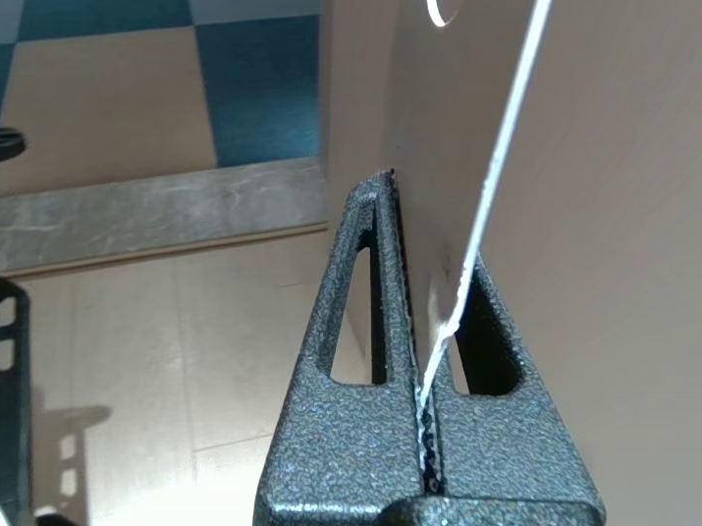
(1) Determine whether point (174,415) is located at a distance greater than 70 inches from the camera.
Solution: No.
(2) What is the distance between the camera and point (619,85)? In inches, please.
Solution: Maybe 14.5 inches.
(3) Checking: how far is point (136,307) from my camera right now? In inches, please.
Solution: Maybe 48.4 inches.
